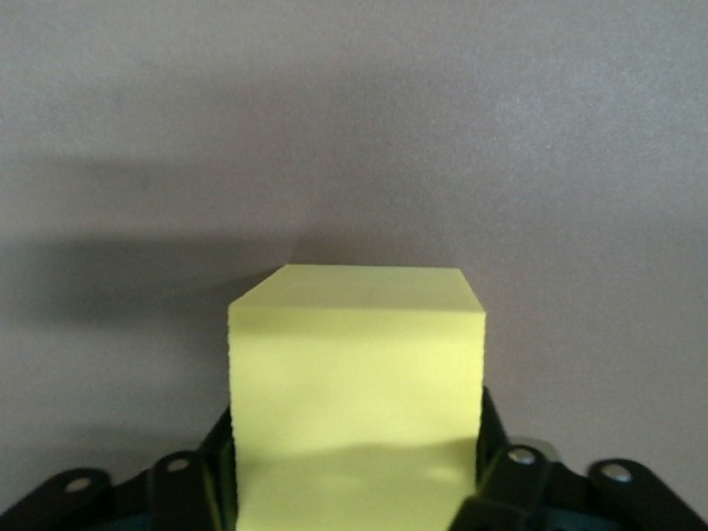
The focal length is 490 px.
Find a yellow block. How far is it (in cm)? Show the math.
Location: (357, 360)
Edge pixels: (231, 397), (480, 397)
Apparent size = 480 - 231 = 249 px
Physical size ≈ 6.1 cm
Distance from the camera = focal length · physical size / apparent size = 490 · 6.1 / 249 = 12.0 cm
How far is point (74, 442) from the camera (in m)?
0.184
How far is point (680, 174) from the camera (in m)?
0.177
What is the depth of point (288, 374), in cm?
11.9
